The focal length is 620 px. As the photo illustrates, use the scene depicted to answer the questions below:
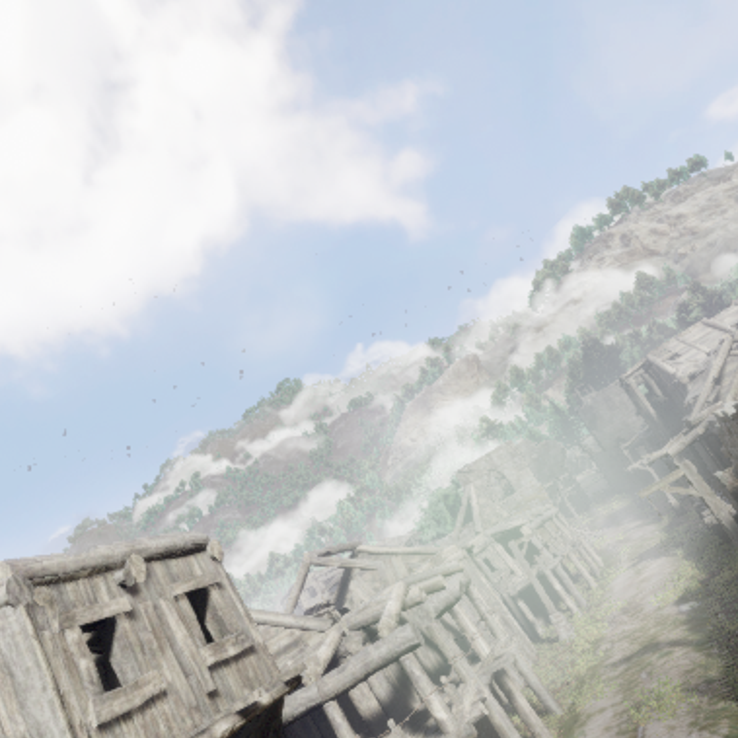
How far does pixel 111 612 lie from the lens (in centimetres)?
860

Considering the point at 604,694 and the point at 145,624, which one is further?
the point at 604,694

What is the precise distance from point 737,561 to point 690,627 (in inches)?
233

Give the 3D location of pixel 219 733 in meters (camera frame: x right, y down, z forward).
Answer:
(-2.19, 5.28, 8.86)

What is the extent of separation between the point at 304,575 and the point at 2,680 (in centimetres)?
2163

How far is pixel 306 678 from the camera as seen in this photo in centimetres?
1552

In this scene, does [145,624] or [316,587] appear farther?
[316,587]

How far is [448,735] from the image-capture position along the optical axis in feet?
45.2

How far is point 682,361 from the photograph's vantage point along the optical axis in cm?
4487

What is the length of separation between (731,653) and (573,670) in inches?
295

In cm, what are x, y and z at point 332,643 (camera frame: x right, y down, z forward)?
(-106, 750, 1686)

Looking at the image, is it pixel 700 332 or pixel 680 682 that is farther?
pixel 700 332

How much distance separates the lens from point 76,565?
858 centimetres

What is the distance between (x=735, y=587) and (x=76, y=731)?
72.8 ft

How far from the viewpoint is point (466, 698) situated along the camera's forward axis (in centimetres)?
1512

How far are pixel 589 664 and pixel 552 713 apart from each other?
3489mm

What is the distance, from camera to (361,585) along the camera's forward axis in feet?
76.9

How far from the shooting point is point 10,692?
718cm

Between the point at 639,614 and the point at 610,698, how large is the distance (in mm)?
8287

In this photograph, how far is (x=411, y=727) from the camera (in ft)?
53.3

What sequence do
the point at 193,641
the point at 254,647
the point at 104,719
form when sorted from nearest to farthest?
the point at 104,719, the point at 193,641, the point at 254,647

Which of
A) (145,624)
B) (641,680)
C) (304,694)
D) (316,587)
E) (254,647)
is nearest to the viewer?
(145,624)

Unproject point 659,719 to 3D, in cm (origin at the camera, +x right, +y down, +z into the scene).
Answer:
(670, 821, 1490)
